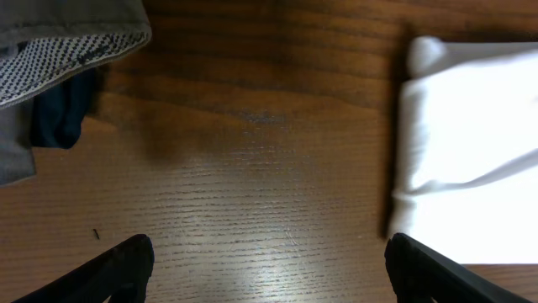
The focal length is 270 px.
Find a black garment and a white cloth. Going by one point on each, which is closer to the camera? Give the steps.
Black garment: at (62, 102), depth ≈ 11.6 cm
White cloth: at (466, 190), depth ≈ 19.8 cm
Comparison: 11.6 < 19.8
Closer to the camera: black garment
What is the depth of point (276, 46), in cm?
16.2
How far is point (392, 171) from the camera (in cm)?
18.7
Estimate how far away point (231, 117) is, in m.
0.164
